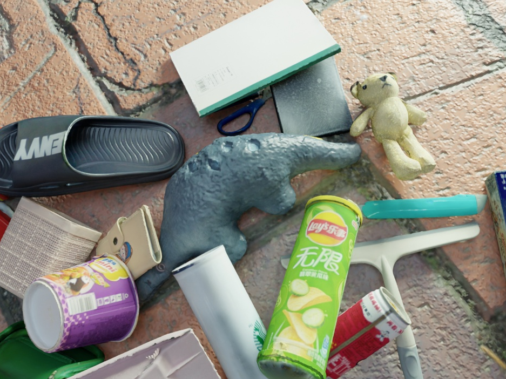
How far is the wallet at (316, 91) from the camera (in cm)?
67.8
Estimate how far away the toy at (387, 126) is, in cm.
63.1
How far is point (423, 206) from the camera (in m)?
0.620
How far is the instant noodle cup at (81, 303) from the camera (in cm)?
58.9
